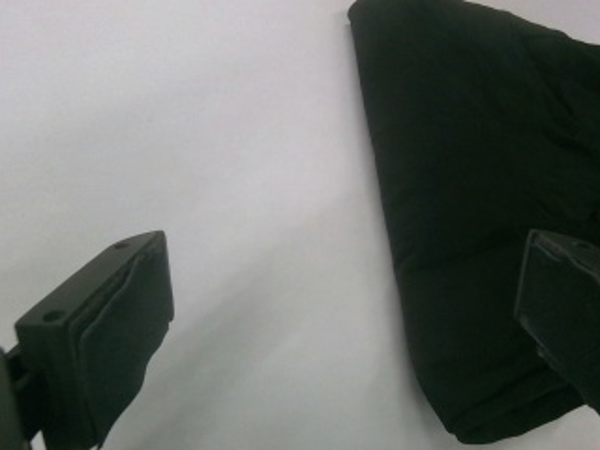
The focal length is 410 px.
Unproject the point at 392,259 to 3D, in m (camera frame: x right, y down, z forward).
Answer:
(0.038, 0.014, 0.168)

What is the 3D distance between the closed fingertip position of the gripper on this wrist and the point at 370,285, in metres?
0.052

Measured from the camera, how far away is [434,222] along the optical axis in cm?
17.0

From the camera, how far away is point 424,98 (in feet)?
0.661

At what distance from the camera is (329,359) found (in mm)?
143

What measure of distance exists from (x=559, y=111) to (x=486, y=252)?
12.6cm

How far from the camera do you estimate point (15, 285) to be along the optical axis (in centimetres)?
12.9

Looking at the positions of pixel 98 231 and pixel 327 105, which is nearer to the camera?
pixel 98 231

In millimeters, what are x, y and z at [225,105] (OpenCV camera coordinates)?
(-34, -54, 185)

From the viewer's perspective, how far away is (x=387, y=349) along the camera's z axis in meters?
0.149

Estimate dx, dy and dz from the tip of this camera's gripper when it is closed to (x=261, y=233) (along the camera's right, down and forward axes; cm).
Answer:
(-2.6, -0.4, 4.6)

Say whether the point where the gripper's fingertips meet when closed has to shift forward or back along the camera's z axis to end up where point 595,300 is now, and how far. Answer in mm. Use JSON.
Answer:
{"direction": "back", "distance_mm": 42}

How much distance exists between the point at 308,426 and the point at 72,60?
0.176 m

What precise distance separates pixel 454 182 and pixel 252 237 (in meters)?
0.094

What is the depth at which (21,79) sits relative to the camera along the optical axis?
0.543 feet

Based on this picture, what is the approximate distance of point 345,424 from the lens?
0.438ft

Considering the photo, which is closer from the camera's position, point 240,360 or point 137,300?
point 137,300

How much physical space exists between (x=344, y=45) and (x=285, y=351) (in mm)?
170

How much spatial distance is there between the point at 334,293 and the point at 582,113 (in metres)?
0.199

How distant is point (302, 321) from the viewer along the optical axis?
0.147 metres

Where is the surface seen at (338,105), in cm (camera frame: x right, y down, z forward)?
(1.9, -5.9, 20.2)

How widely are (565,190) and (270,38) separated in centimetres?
17.1

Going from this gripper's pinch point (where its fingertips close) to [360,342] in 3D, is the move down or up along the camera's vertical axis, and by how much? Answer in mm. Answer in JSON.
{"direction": "down", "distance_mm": 35}

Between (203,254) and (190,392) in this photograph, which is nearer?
(190,392)

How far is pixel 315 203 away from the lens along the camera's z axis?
172 mm

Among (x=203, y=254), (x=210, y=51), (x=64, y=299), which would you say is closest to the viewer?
(x=64, y=299)

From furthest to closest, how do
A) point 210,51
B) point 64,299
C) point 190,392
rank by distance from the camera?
1. point 210,51
2. point 190,392
3. point 64,299
